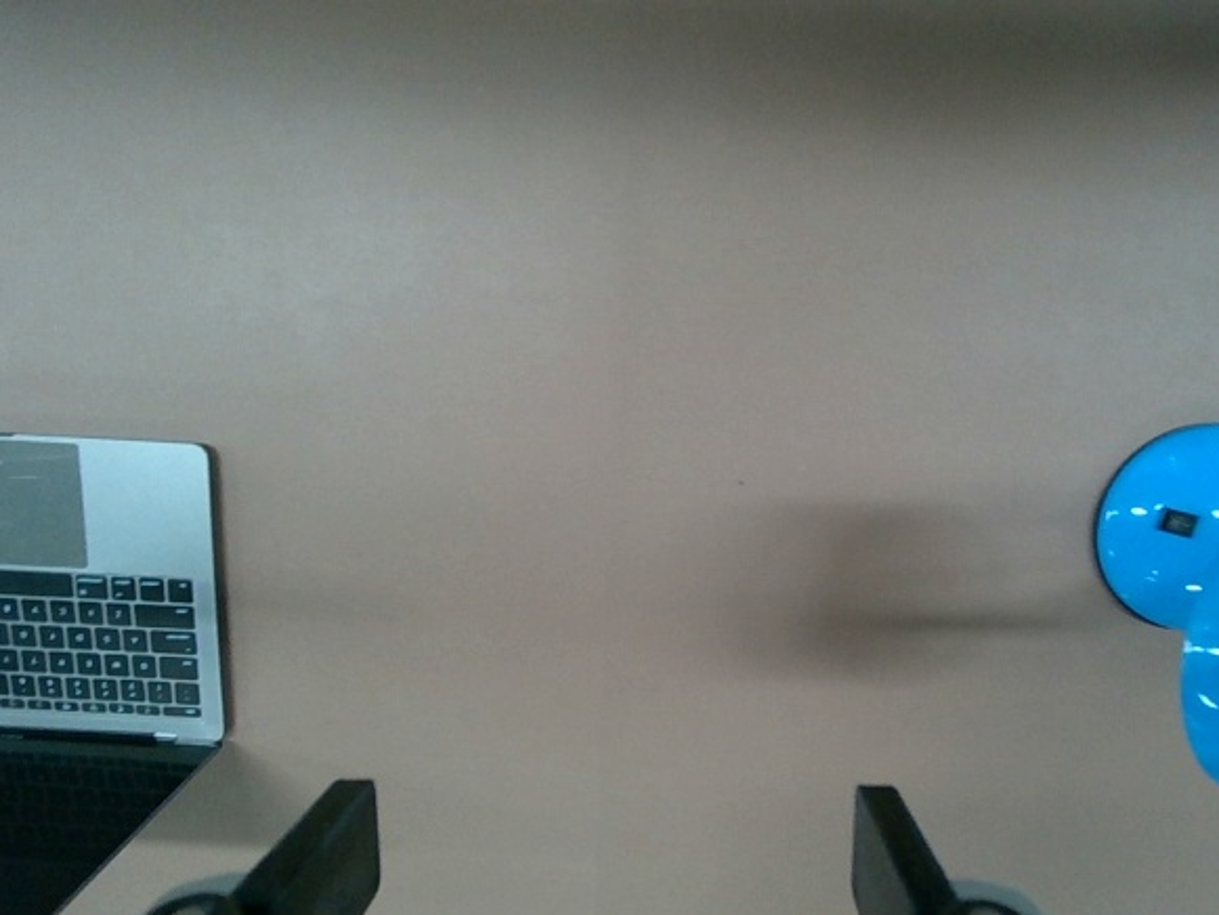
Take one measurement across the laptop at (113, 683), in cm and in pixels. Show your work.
Actual span ≈ 25.7 cm
Edge pixels: (113, 439), (113, 855)
Apparent span = 855 − 439 = 416 px
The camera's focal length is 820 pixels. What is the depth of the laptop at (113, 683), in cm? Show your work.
Distance from the camera = focal length × actual span ÷ apparent span = 820 × 25.7 ÷ 416 = 50.7 cm
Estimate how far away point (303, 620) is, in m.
0.556
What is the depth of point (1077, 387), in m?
0.528
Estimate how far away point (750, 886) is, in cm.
59.4
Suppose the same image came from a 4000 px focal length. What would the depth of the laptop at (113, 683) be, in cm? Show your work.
Distance from the camera = focal length × actual span ÷ apparent span = 4000 × 25.7 ÷ 416 = 247.1 cm
